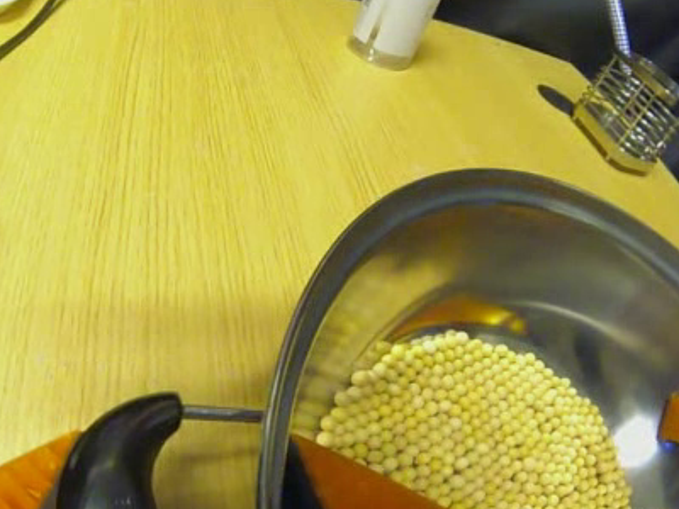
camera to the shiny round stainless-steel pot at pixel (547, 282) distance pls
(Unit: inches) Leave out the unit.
9.2
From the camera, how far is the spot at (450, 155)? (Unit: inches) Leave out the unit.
14.4
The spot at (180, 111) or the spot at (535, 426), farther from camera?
spot at (180, 111)
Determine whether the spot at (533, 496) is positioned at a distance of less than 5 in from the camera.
nope
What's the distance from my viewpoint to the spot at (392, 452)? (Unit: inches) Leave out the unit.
7.1
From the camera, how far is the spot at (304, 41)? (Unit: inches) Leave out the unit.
16.1
